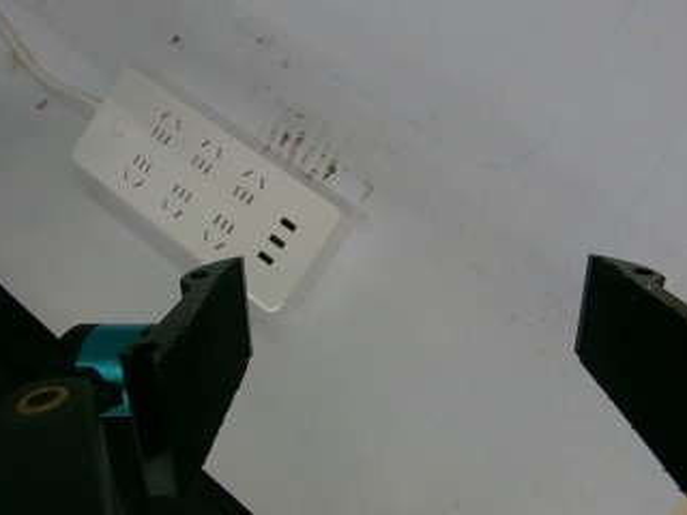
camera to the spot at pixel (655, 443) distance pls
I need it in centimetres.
The depth is 7.8 cm.
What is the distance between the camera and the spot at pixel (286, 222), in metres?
The depth is 0.322 m.
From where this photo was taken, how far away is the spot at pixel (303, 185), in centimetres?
It's 32.2 cm away.
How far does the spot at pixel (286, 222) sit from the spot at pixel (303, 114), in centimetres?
I'd say 9.3 cm.
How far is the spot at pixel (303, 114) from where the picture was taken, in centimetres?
35.8 cm from the camera.
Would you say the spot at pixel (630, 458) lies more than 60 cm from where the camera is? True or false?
false
